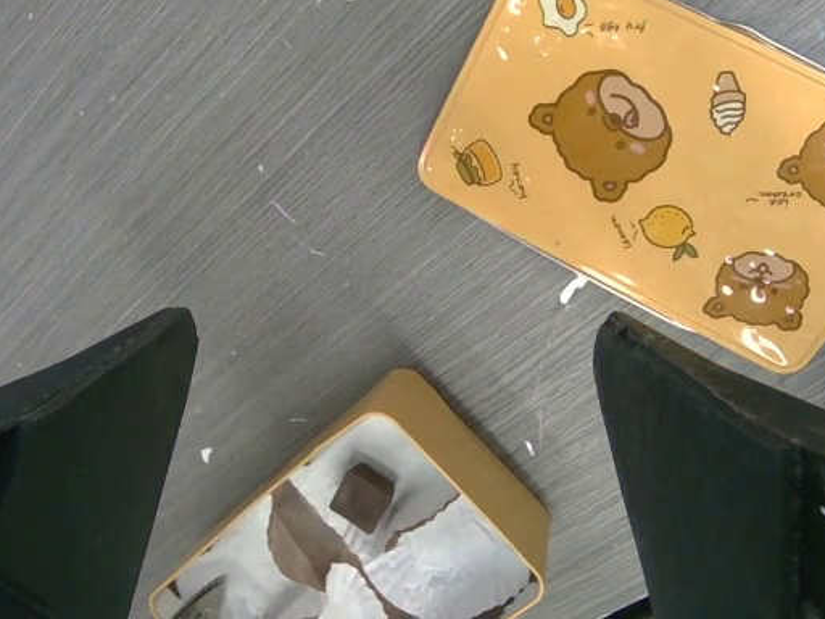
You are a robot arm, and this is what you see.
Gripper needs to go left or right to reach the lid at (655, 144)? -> Right.
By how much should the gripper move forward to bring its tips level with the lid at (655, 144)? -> 13.6 centimetres.
